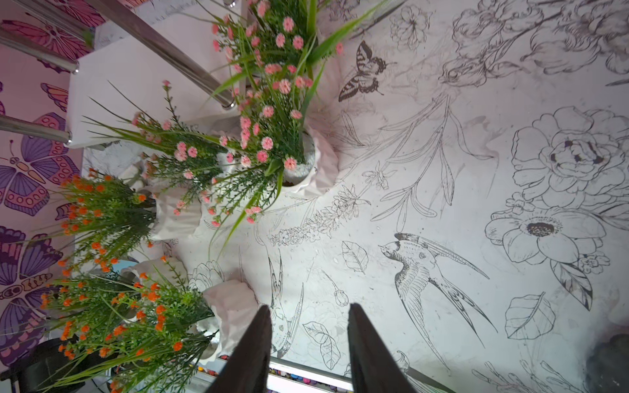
Up or down in my own frame, to aim at the pink plant near [267, 142]? Tell me briefly. -> Go up.
What advance is still needed to bring the fingertips level with the pink plant near [267, 142]? (in inches) Tell me briefly. -> 5.3 in forward.
For the pink plant near [267, 142], what's the left/right correction for the gripper? (in inches) Tell me briefly. -> Something like 1.5 in to the left.
